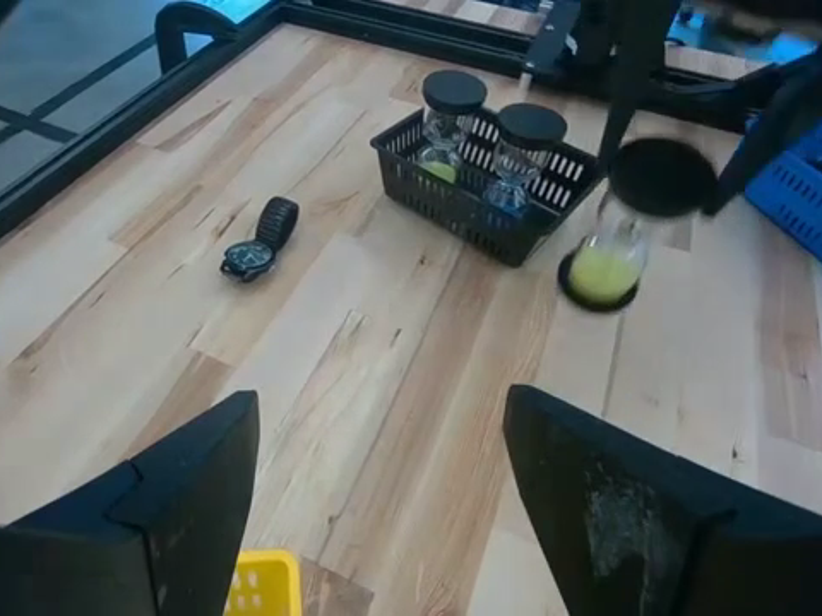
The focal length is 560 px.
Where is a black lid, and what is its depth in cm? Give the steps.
Pixel: (454, 91)
Edges: (423, 92), (485, 92)
Span in pixels = 485 − 423 = 62 px
Real span ≈ 4.4 cm
Distance from the camera = focal length × real span / span in pixels = 560 × 4.4 / 62 = 39.7 cm
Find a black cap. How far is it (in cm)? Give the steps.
Pixel: (533, 125)
Edges: (499, 122), (566, 132)
Span in pixels = √((566 − 499)² + (132 − 122)²) = 68 px
Real span ≈ 4.4 cm
Distance from the camera = focal length × real span / span in pixels = 560 × 4.4 / 68 = 36.2 cm
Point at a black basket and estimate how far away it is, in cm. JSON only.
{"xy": [507, 233], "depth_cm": 39.9}
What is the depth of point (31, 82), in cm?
226.0
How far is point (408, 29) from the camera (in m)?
0.656
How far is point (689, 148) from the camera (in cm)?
25.2
